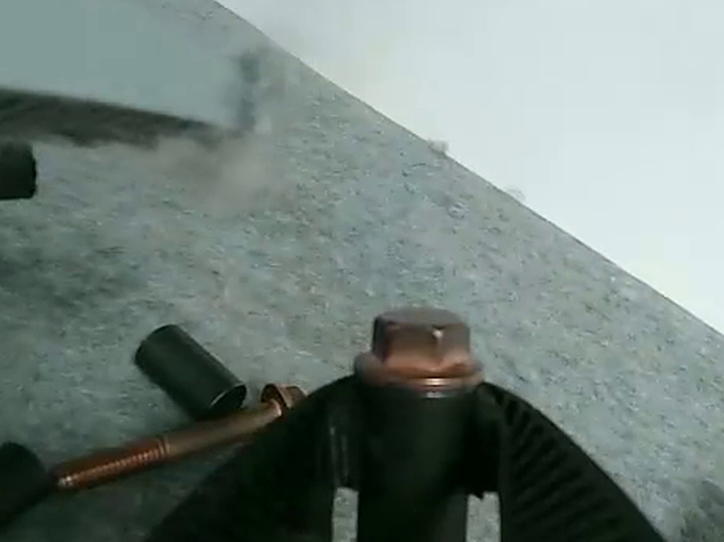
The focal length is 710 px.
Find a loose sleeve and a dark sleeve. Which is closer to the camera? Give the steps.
Loose sleeve: pixel (189, 371), depth ≈ 22.5 cm
Dark sleeve: pixel (410, 486), depth ≈ 11.2 cm
Depths: 11.2 < 22.5
Closer: dark sleeve
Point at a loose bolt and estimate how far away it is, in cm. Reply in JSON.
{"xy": [173, 439], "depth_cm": 20.9}
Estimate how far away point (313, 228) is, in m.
0.347
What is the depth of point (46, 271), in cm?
25.3
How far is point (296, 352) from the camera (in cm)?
27.1
